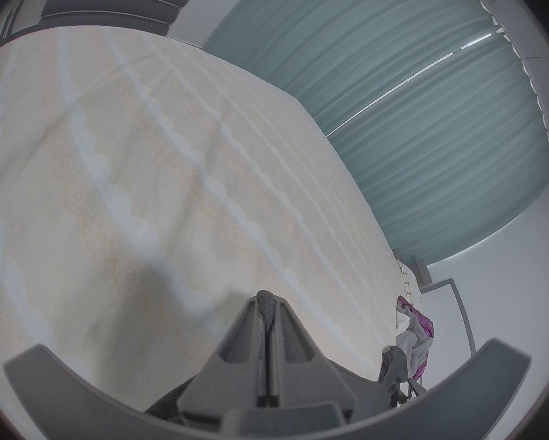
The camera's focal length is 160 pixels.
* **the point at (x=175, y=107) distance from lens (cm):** 14.1
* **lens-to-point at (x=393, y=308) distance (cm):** 48.2
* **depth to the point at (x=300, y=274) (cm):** 17.8
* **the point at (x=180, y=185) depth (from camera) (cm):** 11.4
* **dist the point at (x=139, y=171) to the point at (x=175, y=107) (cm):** 10.4
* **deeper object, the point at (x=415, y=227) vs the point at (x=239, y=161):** point at (x=415, y=227)
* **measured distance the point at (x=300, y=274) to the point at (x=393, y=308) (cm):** 57.2
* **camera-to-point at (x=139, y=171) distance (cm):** 9.2
